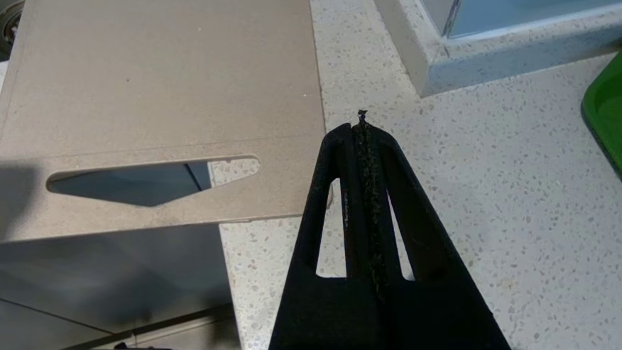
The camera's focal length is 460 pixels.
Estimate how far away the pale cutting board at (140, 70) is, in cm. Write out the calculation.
True size ≈ 24.7 cm
Endpoints: (8, 70), (317, 70)
Size in the image = 317 - 8 = 309 px
Distance from the camera = focal length * true size / size in the image = 460 * 24.7 / 309 = 36.8 cm
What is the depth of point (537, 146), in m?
0.330
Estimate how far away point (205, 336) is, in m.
1.035
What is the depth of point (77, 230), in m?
0.306
